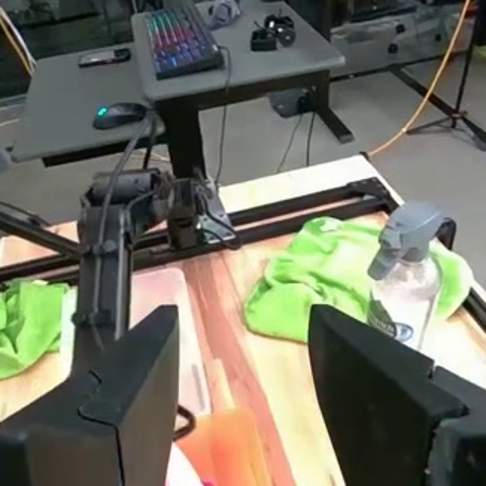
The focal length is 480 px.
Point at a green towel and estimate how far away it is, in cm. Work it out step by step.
Position in the image: (15, 330)
Edge pixels: (8, 376), (23, 280)
Size in the image = √((23 − 8)² + (376 − 280)²) = 97 px
True size ≈ 15.5 cm
Distance = focal length × true size / size in the image = 480 × 15.5 / 97 = 76.7 cm
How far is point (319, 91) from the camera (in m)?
2.979
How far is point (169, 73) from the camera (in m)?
1.120
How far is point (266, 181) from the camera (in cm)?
101.2
